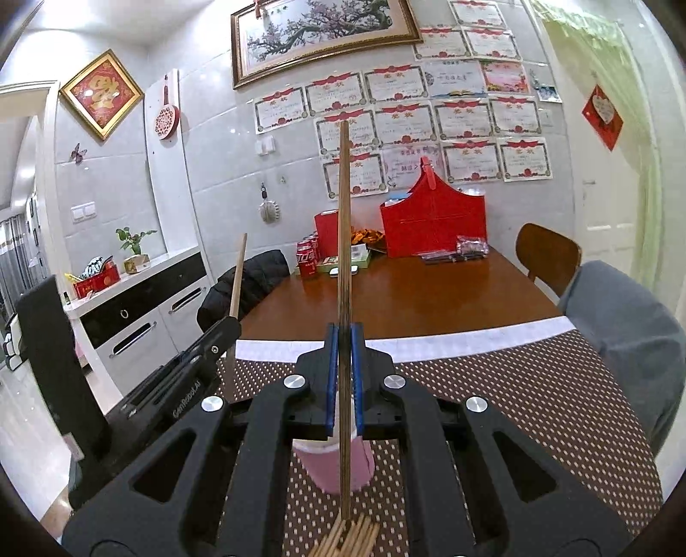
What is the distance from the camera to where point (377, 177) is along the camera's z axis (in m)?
1.14

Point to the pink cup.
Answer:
[335, 467]

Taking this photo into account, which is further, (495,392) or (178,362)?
(495,392)

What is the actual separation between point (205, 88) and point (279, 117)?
56.5cm

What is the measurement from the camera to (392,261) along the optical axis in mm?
1002

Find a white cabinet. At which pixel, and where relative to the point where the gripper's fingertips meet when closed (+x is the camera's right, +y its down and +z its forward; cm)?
(144, 321), offset (-94.9, 24.2, 83.5)

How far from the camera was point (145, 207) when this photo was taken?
1.30 metres

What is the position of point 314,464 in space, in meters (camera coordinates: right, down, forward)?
(-0.029, 0.194, 0.199)

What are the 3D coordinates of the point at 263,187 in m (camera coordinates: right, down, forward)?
(-0.408, -0.379, 1.253)

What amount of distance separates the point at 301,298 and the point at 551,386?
695mm

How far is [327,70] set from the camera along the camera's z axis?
3.289ft

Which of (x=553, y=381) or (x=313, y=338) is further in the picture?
(x=313, y=338)

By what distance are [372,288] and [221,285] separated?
1.674ft

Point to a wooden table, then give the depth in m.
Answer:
[407,300], 0.672 m

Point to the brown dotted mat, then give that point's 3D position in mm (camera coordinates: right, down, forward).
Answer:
[514, 407], at (239, 203, 274)

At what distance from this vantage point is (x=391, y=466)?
248 mm

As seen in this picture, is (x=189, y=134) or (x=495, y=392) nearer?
(x=495, y=392)

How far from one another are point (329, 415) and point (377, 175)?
116.4 cm

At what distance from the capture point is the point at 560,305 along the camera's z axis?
0.53 metres

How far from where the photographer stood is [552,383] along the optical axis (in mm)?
282

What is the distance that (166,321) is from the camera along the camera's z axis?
110.7 centimetres
